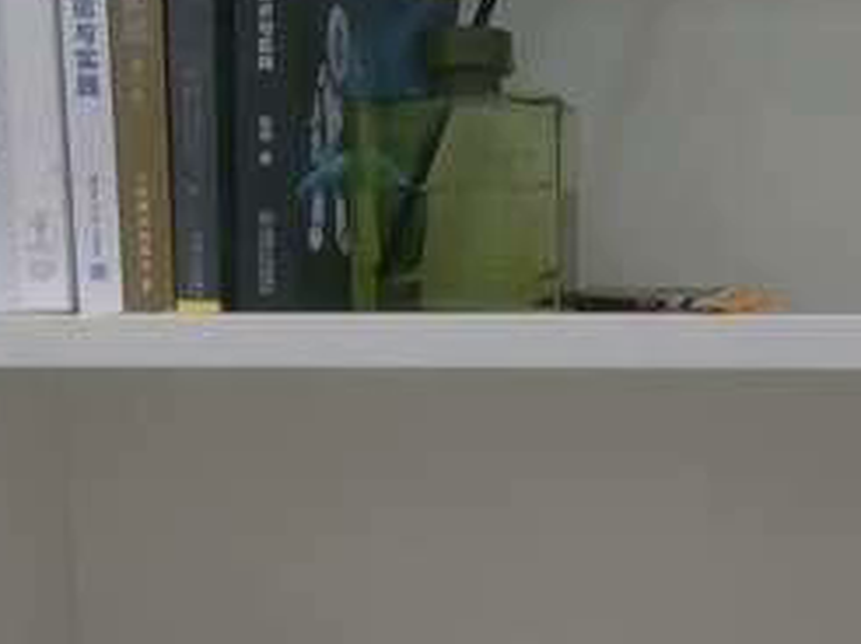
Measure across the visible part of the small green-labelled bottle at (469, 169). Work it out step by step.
Physical size ~ 9.5 cm
Edges: (348, 169), (575, 169)
Size in pixels = 575 - 348 = 227 px
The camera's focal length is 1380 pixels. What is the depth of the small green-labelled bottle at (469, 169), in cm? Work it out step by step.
Distance = focal length * physical size / size in pixels = 1380 * 9.5 / 227 = 57.8 cm
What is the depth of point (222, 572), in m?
0.736
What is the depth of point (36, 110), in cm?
51.7
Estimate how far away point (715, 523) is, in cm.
71.9
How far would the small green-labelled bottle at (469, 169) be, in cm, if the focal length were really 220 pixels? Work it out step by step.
Distance = focal length * physical size / size in pixels = 220 * 9.5 / 227 = 9.2 cm
